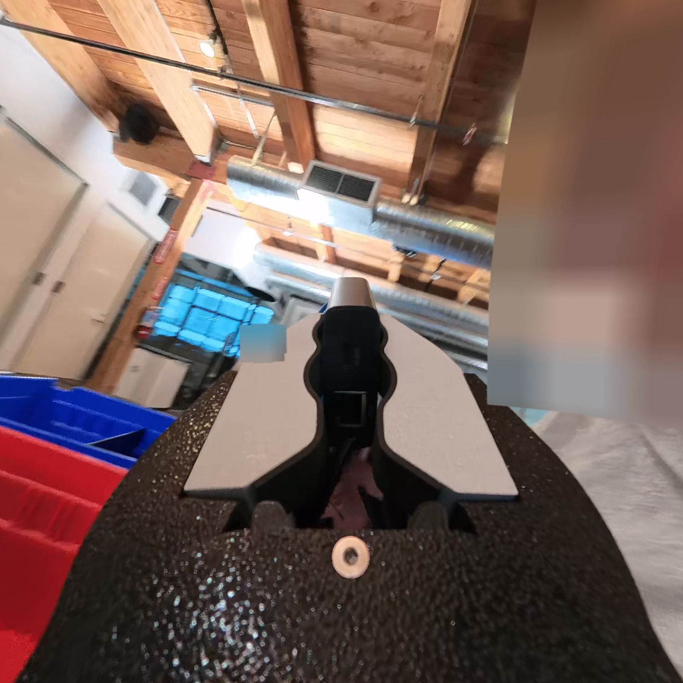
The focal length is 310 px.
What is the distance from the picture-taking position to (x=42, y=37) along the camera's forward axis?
2.95m

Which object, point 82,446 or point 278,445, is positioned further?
point 82,446

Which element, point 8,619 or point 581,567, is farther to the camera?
point 8,619

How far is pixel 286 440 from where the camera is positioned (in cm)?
7.3

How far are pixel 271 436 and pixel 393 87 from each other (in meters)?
3.22

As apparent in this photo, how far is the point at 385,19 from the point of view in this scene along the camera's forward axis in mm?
2105

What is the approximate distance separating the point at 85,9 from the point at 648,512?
4742 mm

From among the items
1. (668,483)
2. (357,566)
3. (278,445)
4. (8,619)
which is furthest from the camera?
(8,619)

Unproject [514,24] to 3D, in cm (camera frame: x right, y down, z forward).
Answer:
(107.0, -195.6, 190.3)

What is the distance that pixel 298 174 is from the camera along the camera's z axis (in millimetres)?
2991

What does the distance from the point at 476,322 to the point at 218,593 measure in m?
5.24

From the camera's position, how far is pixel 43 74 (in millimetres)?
3122

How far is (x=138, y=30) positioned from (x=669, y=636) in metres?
4.00

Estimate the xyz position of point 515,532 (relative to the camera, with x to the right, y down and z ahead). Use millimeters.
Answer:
(32, 35, 56)

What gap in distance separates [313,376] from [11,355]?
16.947ft

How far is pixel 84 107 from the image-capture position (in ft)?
11.60

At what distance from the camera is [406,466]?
0.07m

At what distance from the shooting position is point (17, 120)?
305.4cm

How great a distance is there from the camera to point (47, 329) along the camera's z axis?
398.7 cm

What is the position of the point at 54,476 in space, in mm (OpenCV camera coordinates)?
(-201, 95, 223)

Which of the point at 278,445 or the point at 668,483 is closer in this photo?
the point at 278,445

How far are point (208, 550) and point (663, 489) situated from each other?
0.740ft

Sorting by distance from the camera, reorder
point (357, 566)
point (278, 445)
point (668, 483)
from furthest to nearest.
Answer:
point (668, 483) > point (278, 445) > point (357, 566)
